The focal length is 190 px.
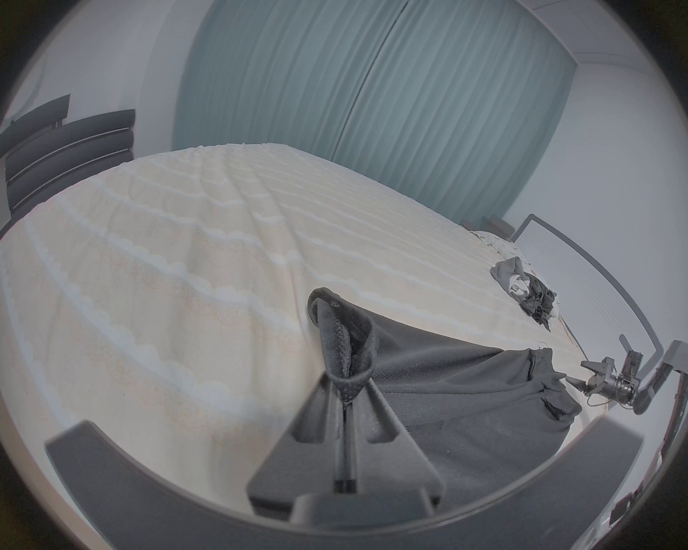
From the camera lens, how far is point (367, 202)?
564mm

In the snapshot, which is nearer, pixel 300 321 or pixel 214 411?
pixel 214 411

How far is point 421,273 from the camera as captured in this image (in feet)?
1.086

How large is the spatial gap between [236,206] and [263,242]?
96 mm

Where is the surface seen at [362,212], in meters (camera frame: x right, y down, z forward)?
(0.049, -0.161, 0.462)

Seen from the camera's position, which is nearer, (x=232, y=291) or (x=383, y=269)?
(x=232, y=291)

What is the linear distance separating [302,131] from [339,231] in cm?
140.9

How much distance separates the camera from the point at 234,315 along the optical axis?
0.130 m

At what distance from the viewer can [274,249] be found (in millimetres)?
211

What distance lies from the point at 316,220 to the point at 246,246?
15.8 centimetres

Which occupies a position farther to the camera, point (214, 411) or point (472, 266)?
point (472, 266)

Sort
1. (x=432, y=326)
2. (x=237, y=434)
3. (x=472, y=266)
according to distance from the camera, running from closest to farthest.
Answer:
1. (x=237, y=434)
2. (x=432, y=326)
3. (x=472, y=266)

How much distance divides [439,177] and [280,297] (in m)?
1.693

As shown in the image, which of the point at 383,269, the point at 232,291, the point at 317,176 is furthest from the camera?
the point at 317,176

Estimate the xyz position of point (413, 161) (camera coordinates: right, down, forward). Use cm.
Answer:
(56.2, -91.4, 129.8)

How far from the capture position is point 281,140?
1.262 meters

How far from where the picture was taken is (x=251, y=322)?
0.134 m

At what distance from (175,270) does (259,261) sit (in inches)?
3.30

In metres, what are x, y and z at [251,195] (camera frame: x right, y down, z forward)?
(-0.164, -0.142, 0.296)

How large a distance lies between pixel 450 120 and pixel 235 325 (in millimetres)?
1794

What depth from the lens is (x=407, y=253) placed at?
1.224 ft

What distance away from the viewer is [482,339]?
24.9 cm

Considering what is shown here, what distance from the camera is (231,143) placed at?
4.122ft
